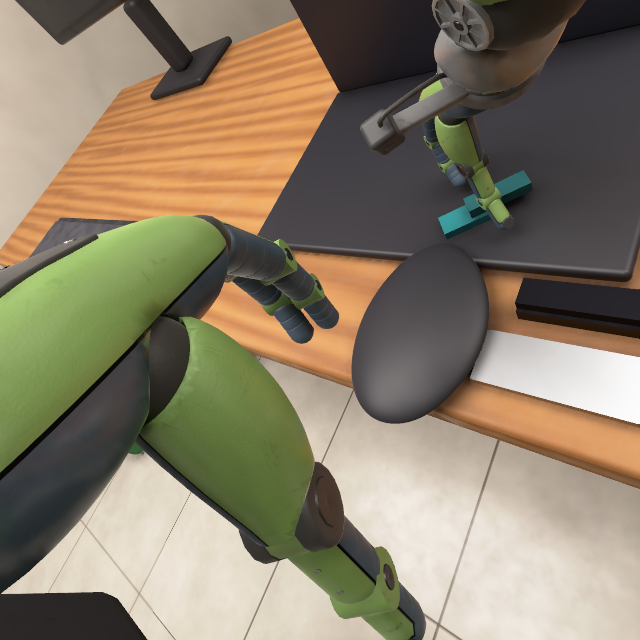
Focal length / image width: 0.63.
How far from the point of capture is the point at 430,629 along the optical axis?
3.007 ft

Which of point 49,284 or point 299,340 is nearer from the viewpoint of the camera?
point 49,284

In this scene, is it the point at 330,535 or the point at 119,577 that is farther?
the point at 119,577

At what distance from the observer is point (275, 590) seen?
44.73 inches

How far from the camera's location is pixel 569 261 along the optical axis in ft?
1.177

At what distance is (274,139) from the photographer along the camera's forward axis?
775 millimetres

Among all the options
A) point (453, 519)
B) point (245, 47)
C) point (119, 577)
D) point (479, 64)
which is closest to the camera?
point (479, 64)

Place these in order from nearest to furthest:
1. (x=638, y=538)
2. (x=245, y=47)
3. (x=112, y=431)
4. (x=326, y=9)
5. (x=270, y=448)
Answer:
(x=112, y=431)
(x=270, y=448)
(x=326, y=9)
(x=638, y=538)
(x=245, y=47)

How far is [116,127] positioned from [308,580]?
1.534 metres

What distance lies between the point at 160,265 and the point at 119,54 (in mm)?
2640

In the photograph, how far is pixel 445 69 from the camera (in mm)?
232

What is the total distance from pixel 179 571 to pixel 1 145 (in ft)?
6.314

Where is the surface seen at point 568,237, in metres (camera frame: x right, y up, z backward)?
(0.224, 0.074, -0.369)

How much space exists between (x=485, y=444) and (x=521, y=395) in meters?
0.781

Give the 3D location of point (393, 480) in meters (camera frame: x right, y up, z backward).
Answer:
(0.199, -0.435, -1.113)

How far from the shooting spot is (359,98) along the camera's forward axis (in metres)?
0.660

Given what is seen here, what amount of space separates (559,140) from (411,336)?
0.262m

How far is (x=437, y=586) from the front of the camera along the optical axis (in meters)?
0.948

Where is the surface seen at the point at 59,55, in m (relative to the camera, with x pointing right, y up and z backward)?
(-1.224, 1.243, -1.928)

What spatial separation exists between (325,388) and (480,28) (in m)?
1.242

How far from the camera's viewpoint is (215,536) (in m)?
1.318

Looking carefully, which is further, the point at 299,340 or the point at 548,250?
the point at 548,250

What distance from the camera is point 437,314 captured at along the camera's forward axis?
0.379 metres
